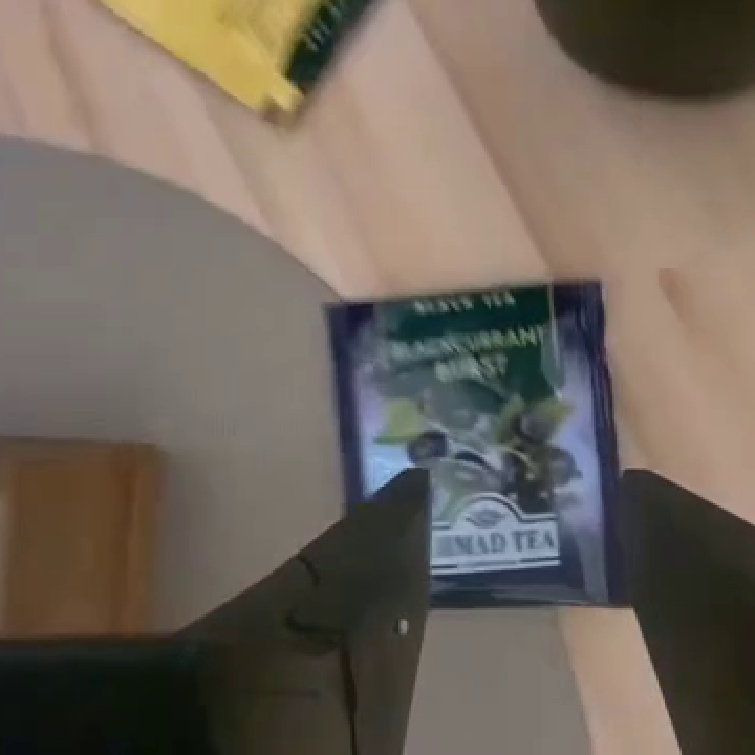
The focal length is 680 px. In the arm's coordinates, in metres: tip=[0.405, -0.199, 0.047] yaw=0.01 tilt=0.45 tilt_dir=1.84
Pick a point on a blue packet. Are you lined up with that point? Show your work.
Blue packet: at (472, 445)
Going straight down, the gripper lands at: (541, 478)
Error right in the image ≈ -0.016 m
Error up in the image ≈ 0.007 m
Image right, in the arm's axes = (cos(yaw), sin(yaw)) = (cos(0.01), sin(0.01)) = (1.000, 0.010)
Image up, in the arm's axes = (-sin(yaw), cos(yaw)) = (-0.010, 1.000)
Move = error right × image right + error up × image up = -0.016 × (1.000, 0.010) + 0.007 × (-0.010, 1.000) = (-0.016, 0.007) m
Target = tip + move = (0.405, -0.199) + (-0.016, 0.007) = (0.389, -0.192) m
Length of the move = √((-0.016)² + 0.007²) = 0.017 m
Lined up (within 0.02 m)? 0.017 < 0.02, so yes
